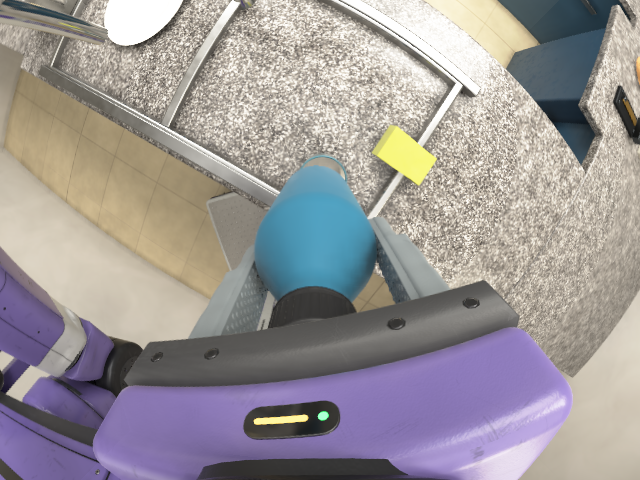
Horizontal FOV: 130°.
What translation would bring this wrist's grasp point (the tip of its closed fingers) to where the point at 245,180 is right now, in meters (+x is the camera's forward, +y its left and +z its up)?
(0.445, 0.173, 0.144)

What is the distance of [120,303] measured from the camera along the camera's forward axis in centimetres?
132.2

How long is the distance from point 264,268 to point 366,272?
0.162 feet

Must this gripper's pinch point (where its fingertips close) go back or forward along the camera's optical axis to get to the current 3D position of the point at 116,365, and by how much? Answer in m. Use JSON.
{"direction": "forward", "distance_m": 0.114}

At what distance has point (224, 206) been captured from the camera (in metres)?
1.42

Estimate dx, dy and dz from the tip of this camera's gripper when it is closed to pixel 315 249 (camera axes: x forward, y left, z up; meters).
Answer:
(-0.070, 0.001, 0.001)

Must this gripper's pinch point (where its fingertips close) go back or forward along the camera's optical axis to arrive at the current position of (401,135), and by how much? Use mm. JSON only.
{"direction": "forward", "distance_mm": 385}

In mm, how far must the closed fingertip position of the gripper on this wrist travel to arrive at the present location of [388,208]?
542

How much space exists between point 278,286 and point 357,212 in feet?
0.19

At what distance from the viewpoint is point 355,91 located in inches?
23.20

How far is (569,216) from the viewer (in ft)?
2.28

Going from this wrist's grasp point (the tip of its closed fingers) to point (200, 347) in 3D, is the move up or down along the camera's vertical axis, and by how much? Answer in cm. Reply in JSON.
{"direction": "down", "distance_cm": 2.7}

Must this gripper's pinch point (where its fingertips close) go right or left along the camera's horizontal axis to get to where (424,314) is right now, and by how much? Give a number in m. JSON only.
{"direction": "right", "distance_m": 0.027}

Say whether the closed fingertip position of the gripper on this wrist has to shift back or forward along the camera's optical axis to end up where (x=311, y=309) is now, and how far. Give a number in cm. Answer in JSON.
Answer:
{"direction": "back", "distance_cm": 10.5}

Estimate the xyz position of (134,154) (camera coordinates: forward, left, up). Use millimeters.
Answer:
(1481, 1195, 551)

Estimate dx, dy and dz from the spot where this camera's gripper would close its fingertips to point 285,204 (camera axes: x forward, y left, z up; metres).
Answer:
(-0.045, 0.016, 0.023)

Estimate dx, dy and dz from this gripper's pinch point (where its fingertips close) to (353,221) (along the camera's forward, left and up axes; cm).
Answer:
(-4.9, -1.7, 1.4)

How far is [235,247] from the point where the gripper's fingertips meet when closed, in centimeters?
140.2

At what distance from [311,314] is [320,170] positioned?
0.17m

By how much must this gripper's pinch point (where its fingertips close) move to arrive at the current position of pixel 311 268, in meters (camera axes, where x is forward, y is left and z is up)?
(-0.076, 0.002, -0.006)
